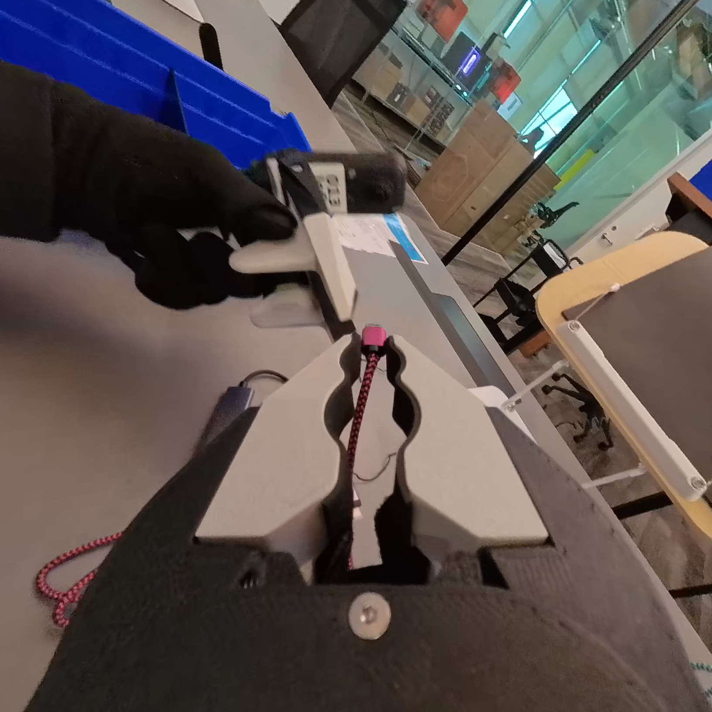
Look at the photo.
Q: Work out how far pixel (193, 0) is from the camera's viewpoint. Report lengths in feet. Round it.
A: ~3 ft
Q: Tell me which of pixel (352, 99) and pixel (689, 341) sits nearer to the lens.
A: Pixel (689, 341)
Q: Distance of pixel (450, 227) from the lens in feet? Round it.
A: ~11 ft
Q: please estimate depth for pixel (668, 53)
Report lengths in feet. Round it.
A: ~12 ft
